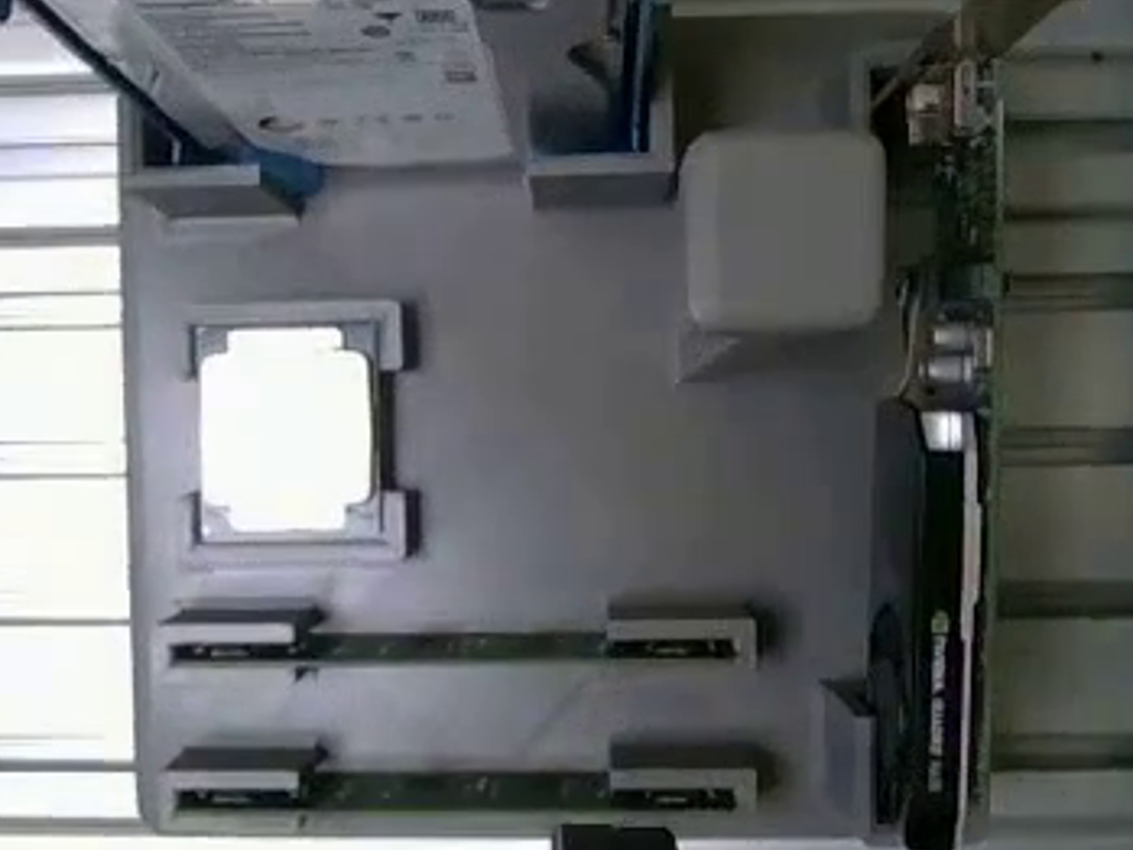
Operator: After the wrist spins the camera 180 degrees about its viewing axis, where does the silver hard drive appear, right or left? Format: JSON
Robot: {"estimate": "right"}
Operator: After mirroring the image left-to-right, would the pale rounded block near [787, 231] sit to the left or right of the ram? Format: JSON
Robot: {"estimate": "left"}
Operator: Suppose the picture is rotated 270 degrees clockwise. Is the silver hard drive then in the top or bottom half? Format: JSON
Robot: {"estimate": "bottom"}
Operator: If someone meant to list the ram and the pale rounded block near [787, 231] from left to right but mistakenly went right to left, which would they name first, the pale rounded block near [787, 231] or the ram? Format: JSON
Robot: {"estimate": "the pale rounded block"}
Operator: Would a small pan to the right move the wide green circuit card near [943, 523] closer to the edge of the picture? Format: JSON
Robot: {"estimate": "no"}
